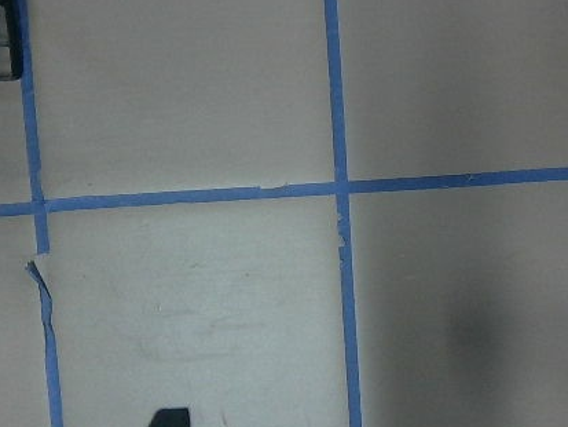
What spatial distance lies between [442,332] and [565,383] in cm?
10.8

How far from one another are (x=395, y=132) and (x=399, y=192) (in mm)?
47

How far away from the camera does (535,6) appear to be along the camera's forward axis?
47.4 cm

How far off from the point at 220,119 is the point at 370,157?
12.2 centimetres

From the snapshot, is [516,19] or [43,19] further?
[43,19]

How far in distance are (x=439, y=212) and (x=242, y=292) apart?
169mm

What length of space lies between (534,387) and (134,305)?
32.8 centimetres

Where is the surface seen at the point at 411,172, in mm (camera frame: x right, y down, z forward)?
(101, -32, 495)

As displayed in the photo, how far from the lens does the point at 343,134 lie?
0.497m

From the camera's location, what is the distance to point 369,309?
19.97 inches

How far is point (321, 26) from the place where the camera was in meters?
0.491

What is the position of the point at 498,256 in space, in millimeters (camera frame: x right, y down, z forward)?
(170, 34, 494)

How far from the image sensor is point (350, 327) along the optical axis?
510 millimetres

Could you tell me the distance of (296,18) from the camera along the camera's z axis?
0.492m

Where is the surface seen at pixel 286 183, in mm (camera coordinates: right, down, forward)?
(2, -23, 505)

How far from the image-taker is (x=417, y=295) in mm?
503

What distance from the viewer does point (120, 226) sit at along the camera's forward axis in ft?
1.705

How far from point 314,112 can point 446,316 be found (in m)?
0.193

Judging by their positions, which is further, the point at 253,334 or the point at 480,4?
the point at 253,334

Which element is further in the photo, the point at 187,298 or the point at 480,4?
the point at 187,298

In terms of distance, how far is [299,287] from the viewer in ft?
1.677
